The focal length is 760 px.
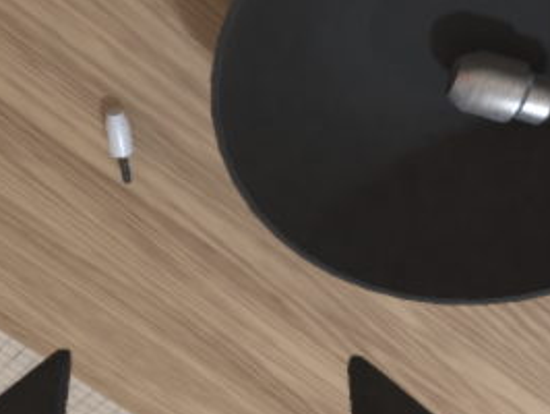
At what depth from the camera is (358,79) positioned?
1.018ft

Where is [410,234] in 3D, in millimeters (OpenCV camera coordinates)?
(54, 11, 313)

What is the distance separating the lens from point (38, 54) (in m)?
0.332

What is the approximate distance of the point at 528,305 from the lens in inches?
14.89

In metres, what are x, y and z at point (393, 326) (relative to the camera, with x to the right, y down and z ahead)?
(0.061, 0.062, 0.401)

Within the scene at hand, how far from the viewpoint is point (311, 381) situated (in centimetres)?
44.0

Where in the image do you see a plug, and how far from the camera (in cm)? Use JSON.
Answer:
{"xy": [501, 87], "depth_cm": 28.0}

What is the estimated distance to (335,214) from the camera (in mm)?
308

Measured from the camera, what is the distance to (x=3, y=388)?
215.5 cm

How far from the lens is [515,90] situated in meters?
0.280

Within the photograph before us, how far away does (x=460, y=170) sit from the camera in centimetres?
31.9
